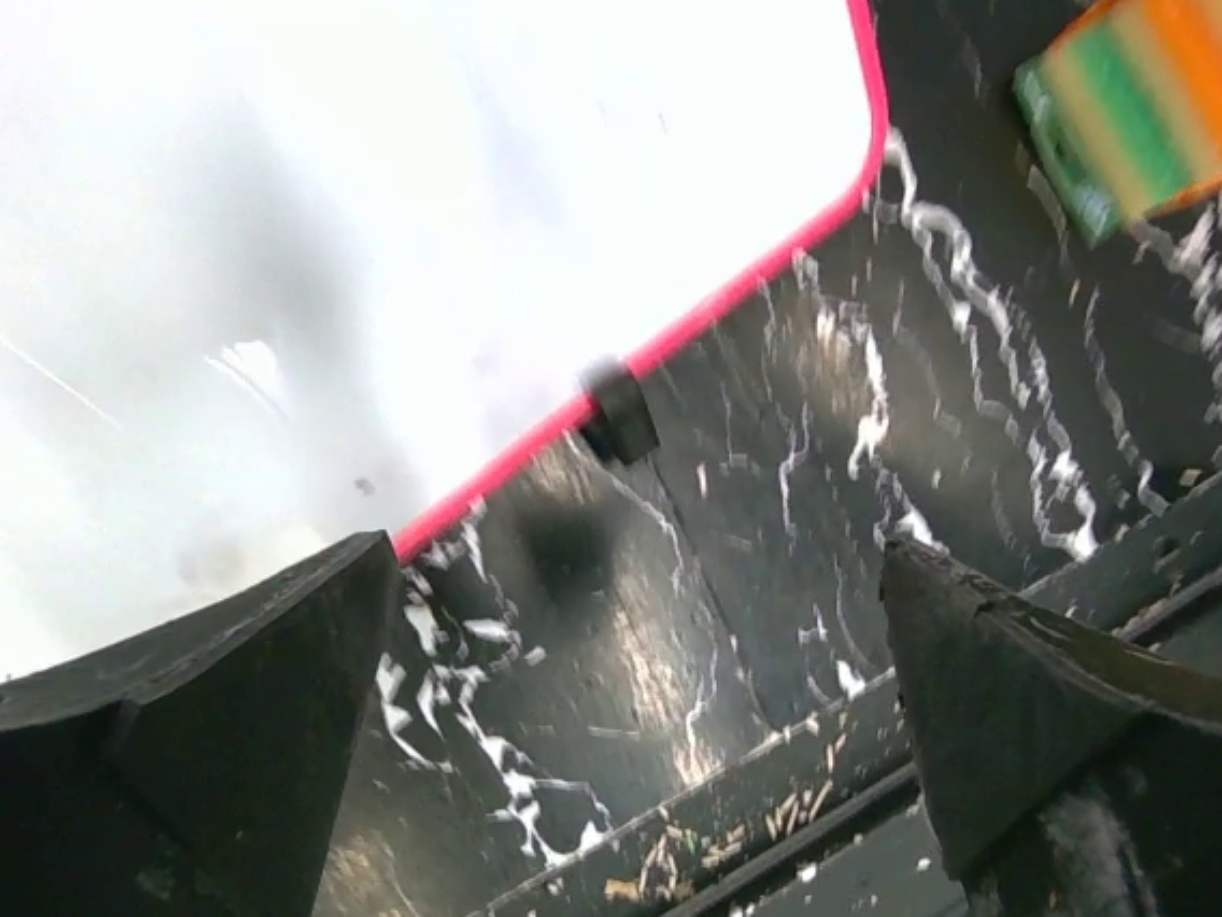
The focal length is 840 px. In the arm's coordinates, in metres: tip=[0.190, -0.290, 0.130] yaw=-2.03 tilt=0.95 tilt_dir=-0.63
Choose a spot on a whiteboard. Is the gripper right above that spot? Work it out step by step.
Whiteboard: pixel (317, 194)
Going straight down, the gripper lands at: (544, 529)
Offset right in the picture ≈ -0.058 m
Offset up in the picture ≈ 0.068 m
Picture right, in the arm's axes = (cos(yaw), sin(yaw)) = (cos(-2.03), sin(-2.03)) = (-0.443, -0.896)
Picture up, in the arm's axes = (-sin(yaw), cos(yaw)) = (0.896, -0.443)
Move = offset right × picture right + offset up × picture up = -0.058 × (-0.443, -0.896) + 0.068 × (0.896, -0.443) = (0.087, 0.022) m
New position = tip + move = (0.190, -0.290) + (0.087, 0.022) = (0.277, -0.268) m
Distance to move = √(0.087² + 0.022²) = 0.090 m
Lined up (within 0.02 m)? 0.090 ≥ 0.02, so no
